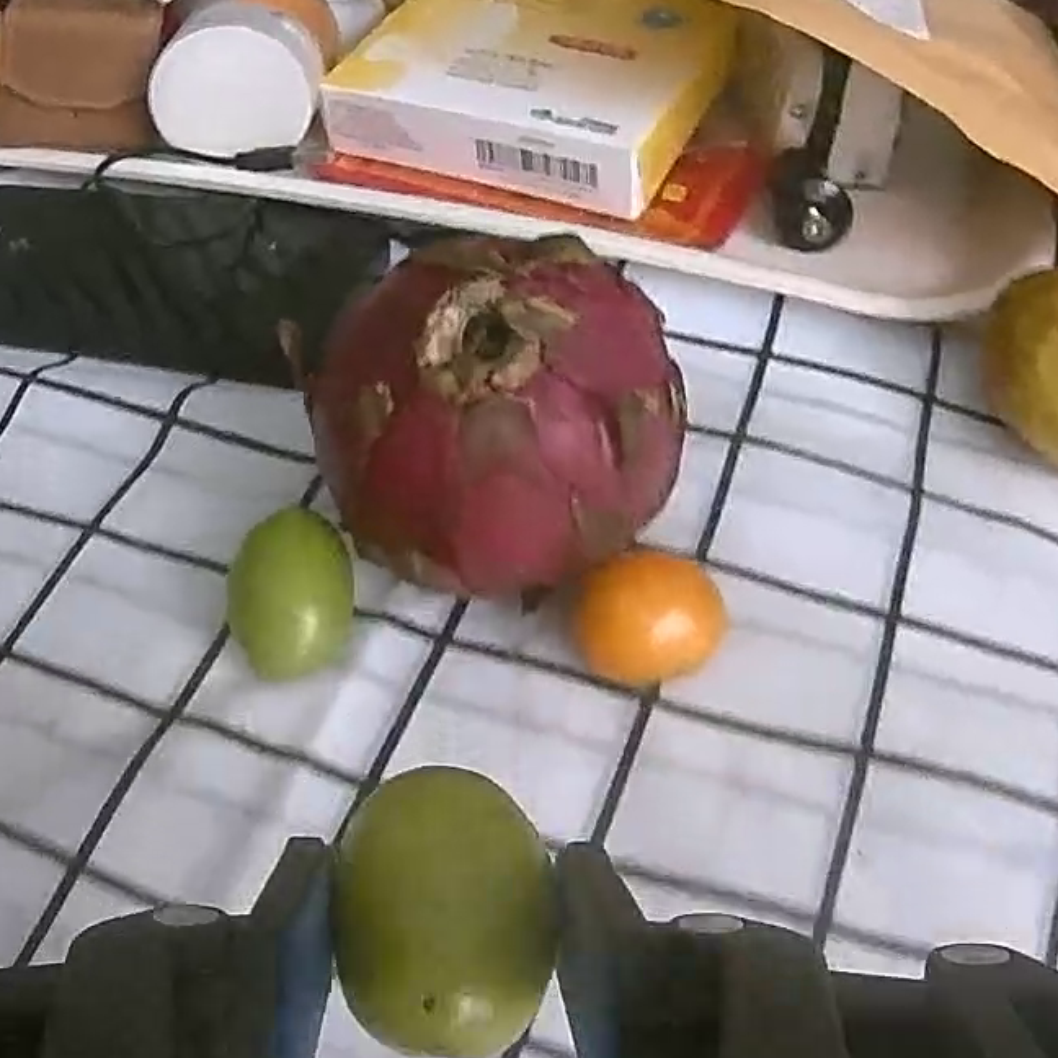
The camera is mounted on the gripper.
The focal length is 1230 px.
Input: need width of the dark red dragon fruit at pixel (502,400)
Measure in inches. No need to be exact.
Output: 3 inches
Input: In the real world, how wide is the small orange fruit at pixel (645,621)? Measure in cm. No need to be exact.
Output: 3 centimetres
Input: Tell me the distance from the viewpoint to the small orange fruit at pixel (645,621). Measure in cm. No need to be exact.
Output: 24 centimetres
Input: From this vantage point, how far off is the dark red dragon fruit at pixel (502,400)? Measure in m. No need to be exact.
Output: 0.22 metres
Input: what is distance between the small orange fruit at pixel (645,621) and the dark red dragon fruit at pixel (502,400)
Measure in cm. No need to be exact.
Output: 5 centimetres
